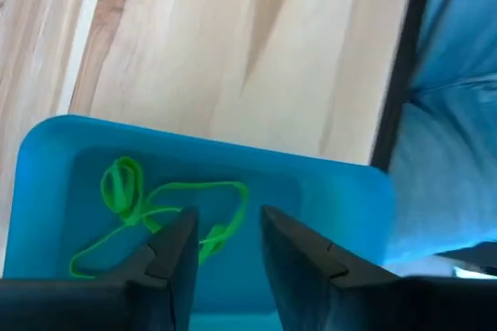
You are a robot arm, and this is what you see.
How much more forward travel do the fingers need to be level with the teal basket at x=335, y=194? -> 87 millimetres
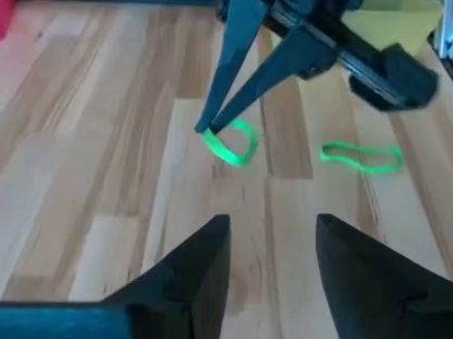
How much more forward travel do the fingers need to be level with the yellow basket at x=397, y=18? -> 313 millimetres
